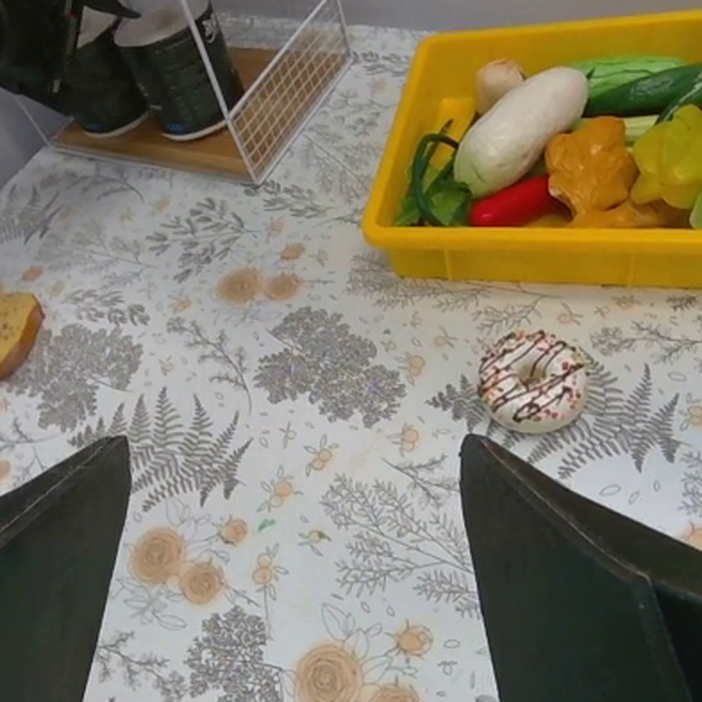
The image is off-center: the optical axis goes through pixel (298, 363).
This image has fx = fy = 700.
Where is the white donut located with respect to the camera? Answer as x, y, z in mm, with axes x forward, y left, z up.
(450, -152, -9)
